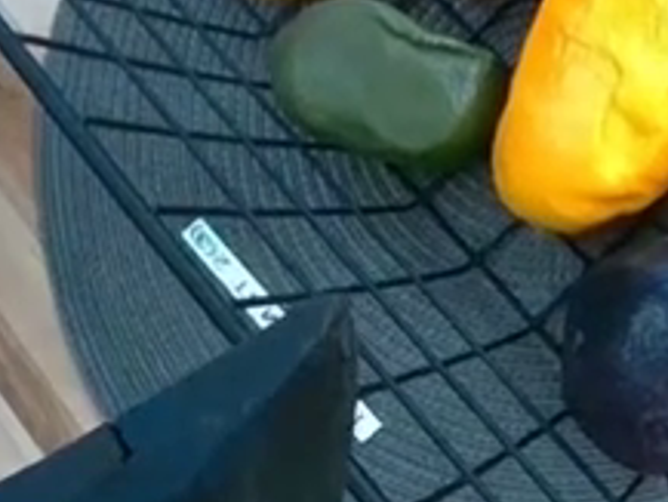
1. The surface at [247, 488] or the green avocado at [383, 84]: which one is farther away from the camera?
green avocado at [383, 84]
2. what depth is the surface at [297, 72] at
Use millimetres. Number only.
310
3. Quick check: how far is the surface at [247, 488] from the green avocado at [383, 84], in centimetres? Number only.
23.2
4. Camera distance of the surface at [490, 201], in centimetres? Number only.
33.2
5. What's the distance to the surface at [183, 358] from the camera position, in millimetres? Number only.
366
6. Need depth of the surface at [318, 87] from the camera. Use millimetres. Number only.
307
